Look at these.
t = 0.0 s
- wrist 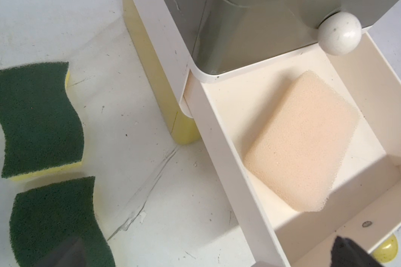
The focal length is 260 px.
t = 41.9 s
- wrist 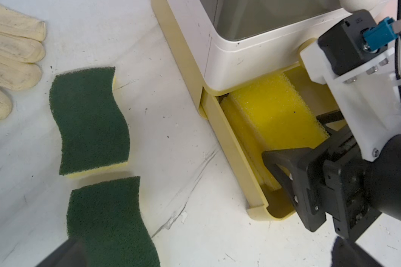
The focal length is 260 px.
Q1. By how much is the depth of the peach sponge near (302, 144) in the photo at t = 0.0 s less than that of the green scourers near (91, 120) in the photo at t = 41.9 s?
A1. 4.6 centimetres

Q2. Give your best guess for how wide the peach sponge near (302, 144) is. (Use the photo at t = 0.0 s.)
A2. approx. 7.6 centimetres

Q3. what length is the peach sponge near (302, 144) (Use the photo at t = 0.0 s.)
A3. approx. 11.5 centimetres

